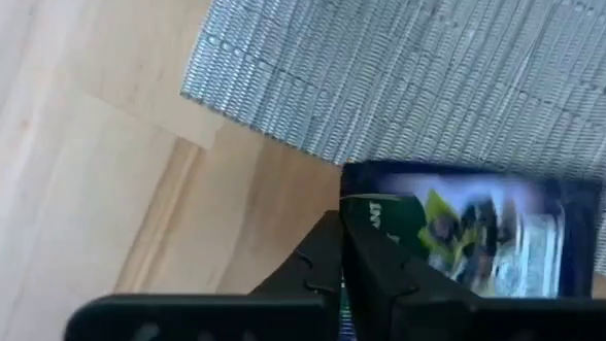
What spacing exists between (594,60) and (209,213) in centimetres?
13.9

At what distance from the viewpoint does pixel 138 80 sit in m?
0.109

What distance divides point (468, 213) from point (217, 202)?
8.2 cm

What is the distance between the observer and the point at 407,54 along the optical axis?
107 mm

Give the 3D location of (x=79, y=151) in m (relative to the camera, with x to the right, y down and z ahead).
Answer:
(-0.073, -0.006, 0.112)

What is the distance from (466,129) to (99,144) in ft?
0.400

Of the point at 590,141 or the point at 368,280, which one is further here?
the point at 590,141

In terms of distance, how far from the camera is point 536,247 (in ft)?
0.346

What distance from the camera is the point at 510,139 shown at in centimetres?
11.0

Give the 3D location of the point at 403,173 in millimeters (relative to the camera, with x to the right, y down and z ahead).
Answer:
(32, 1, 106)

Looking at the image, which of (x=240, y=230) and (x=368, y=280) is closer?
(x=368, y=280)

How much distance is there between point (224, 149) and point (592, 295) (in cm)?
13.4

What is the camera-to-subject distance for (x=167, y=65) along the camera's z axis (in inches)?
4.26

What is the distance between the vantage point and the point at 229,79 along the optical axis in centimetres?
10.8

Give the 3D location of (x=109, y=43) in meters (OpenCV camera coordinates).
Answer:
(-0.061, -0.040, 0.107)

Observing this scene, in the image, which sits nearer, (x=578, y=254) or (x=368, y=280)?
(x=368, y=280)

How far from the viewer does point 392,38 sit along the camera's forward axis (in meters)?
0.106

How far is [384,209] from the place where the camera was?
0.106m

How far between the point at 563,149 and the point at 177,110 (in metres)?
0.131

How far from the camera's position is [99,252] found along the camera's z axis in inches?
4.58

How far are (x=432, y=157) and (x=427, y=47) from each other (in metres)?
0.036
